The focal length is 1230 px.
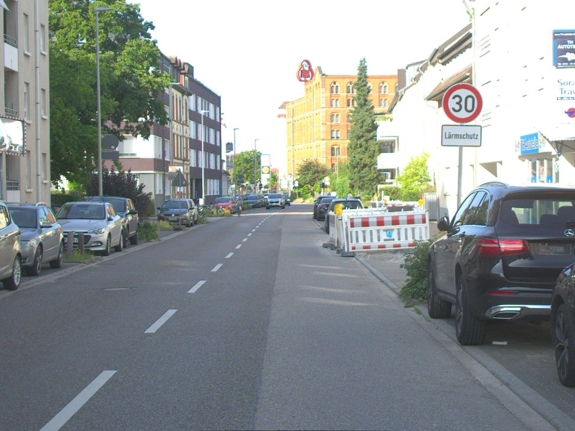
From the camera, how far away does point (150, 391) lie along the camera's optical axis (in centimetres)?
954

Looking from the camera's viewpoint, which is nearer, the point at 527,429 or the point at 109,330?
the point at 527,429

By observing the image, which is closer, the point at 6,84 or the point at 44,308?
the point at 44,308

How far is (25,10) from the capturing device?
159 feet

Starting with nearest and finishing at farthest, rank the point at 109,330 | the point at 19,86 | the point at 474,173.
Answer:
the point at 109,330, the point at 19,86, the point at 474,173

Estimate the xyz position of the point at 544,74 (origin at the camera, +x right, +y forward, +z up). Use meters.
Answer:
(7.74, 37.14, 4.22)

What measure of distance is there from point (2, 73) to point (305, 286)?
1067 inches

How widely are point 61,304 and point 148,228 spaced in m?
23.7

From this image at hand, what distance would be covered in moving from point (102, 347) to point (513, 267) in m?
4.14

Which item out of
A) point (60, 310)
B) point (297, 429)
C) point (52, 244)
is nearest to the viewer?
point (297, 429)

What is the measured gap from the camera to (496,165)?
4854cm

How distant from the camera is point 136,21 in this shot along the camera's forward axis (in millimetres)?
78539

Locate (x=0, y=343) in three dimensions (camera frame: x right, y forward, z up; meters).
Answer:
(-3.03, 13.00, -1.35)

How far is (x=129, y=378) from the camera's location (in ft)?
33.2

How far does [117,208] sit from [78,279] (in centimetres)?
1137

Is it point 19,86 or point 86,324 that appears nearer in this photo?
point 86,324

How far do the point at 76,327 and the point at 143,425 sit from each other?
637cm

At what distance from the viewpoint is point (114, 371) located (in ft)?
35.1

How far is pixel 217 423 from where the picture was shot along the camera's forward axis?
8.18m

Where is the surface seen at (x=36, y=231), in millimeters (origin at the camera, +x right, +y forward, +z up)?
(-5046, 24711, -319)

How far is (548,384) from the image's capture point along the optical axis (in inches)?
385

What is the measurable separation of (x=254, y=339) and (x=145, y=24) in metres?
67.2

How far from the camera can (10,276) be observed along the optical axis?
2010 cm
